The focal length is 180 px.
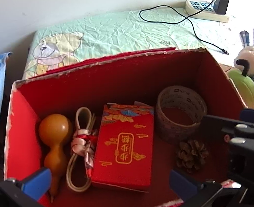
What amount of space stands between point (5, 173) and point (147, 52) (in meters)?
0.231

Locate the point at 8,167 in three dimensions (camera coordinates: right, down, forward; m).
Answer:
(-0.124, 0.065, 0.156)

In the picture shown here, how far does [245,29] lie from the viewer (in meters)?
0.557

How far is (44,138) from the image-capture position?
26.2 cm

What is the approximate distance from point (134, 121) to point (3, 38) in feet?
1.943

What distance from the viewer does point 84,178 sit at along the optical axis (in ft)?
0.854

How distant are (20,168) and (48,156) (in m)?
0.069

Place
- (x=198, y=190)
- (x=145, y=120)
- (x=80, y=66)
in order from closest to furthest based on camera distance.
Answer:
(x=198, y=190)
(x=80, y=66)
(x=145, y=120)

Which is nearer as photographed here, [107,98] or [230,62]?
[107,98]

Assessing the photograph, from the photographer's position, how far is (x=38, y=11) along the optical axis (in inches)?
20.13

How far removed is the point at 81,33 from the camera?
0.514 m

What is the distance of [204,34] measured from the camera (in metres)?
0.514

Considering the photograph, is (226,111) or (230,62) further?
(230,62)

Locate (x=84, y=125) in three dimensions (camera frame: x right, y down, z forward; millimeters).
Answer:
(-66, 33, 285)

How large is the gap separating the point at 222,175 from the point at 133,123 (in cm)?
16.9

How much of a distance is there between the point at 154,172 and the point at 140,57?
173 millimetres

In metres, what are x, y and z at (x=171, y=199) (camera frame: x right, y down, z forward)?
(0.070, 0.141, 0.245)

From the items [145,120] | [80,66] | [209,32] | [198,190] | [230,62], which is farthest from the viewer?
[209,32]

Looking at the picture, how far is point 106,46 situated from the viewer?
47.0 cm

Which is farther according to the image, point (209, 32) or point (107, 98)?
point (209, 32)

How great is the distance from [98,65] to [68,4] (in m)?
0.430

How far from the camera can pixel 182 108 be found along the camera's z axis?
0.342 meters

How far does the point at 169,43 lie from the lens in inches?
18.78
